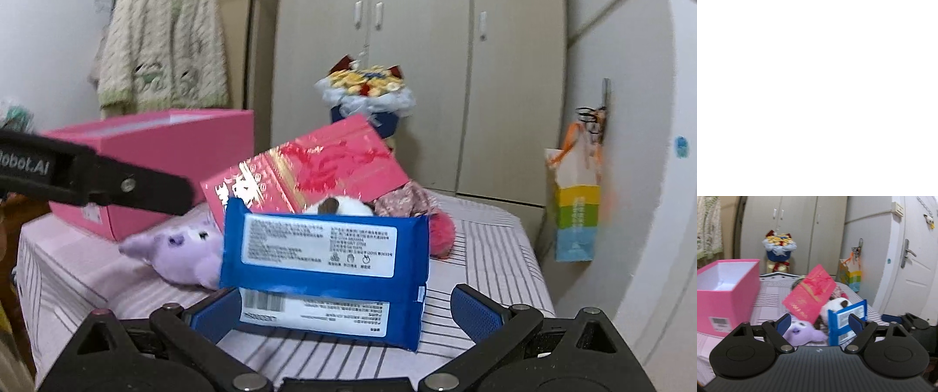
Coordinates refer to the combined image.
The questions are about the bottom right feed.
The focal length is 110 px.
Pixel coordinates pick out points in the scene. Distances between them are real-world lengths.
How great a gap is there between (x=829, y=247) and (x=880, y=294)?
707 millimetres

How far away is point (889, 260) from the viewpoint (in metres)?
0.614

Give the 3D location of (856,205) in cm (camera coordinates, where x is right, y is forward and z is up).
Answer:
(38.6, 87.7, 85.5)

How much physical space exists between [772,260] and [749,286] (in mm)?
596

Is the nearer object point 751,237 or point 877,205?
point 877,205

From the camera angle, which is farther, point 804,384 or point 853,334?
point 853,334

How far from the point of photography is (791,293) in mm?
242

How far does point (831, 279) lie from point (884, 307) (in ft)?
2.156

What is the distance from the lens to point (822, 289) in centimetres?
30.7

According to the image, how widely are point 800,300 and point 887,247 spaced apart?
659mm

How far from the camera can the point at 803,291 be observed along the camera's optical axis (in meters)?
0.263

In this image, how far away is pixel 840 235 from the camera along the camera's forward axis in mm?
1104

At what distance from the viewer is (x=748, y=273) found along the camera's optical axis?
0.227 meters

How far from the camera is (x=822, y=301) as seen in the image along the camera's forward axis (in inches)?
11.48

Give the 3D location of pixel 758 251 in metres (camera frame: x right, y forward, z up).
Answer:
(-0.558, 0.897, 0.350)

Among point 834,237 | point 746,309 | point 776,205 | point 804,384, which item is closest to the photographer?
point 804,384

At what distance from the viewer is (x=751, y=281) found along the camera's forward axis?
0.264 meters
